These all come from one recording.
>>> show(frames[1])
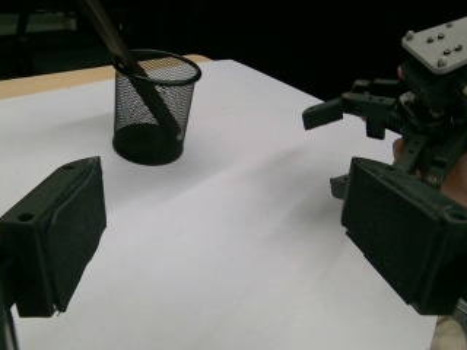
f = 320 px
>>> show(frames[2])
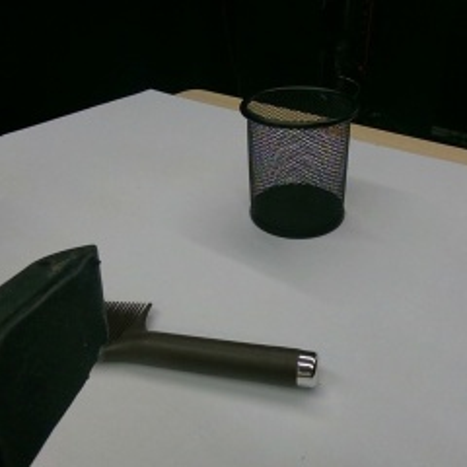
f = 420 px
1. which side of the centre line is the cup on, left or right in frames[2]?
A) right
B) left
A)
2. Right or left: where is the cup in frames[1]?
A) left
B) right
A)
